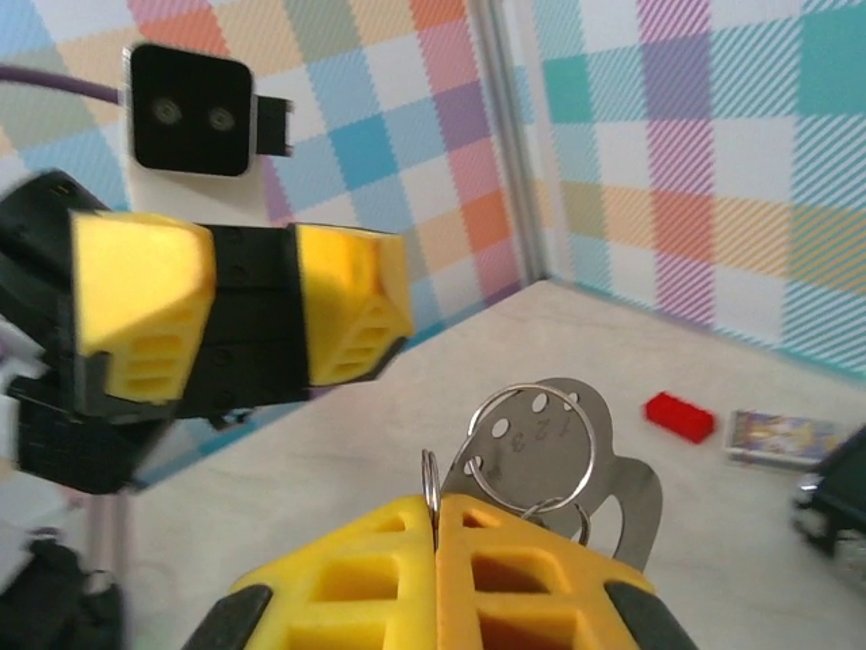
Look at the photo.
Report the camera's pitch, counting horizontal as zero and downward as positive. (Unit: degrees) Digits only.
27
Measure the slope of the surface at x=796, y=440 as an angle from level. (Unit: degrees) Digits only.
1
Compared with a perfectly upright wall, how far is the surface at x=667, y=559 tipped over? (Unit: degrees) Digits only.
90
